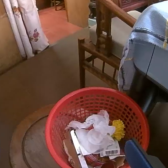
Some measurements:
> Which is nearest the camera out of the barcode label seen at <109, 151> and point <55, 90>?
The barcode label seen at <109, 151>
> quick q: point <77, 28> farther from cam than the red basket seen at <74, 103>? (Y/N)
Y
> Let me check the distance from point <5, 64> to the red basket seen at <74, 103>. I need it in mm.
Roughly 1327 millimeters
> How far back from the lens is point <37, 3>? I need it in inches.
Roughly 110.2 inches
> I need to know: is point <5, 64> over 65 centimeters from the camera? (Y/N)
Y
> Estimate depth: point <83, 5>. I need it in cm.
Roughly 191.9 centimeters
